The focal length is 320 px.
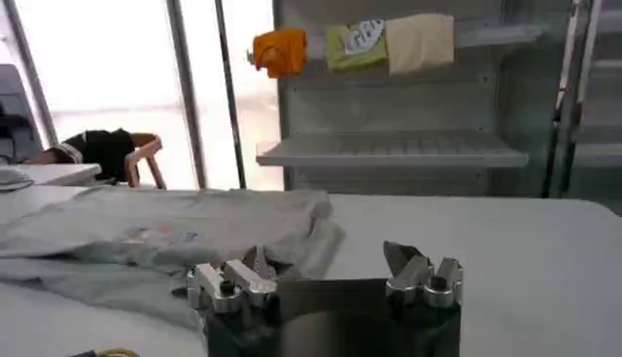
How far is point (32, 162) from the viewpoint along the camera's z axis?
1.594 m

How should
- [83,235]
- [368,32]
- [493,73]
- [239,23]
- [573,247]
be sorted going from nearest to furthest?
1. [573,247]
2. [83,235]
3. [368,32]
4. [493,73]
5. [239,23]

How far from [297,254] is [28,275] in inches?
12.98

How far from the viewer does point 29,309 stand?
1.074ft

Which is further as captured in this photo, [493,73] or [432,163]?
[493,73]

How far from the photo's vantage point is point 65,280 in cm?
37.3

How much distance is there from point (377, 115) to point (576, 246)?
3.640 ft

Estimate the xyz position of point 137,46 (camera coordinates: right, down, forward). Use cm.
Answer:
(-106.3, -83.1, 191.2)

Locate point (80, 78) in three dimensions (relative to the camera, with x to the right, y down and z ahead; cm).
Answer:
(-154.5, -70.2, 209.8)

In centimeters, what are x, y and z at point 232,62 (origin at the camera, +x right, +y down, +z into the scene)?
(-44.3, -66.0, 173.4)

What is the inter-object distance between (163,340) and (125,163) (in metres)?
1.460

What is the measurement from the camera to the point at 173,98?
1.957m

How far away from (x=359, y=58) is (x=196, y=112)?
125.2 centimetres

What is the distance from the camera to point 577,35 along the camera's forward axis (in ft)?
2.545

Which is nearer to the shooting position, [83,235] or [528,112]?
[83,235]

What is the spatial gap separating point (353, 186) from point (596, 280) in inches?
47.82

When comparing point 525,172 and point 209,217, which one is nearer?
point 209,217

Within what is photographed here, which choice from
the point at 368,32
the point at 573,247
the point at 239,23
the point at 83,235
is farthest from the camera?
the point at 239,23

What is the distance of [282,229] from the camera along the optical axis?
1.514 feet

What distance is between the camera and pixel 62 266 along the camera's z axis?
408mm

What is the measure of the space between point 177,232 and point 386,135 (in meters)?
1.042

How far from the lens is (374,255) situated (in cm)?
38.1

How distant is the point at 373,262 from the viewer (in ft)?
1.205
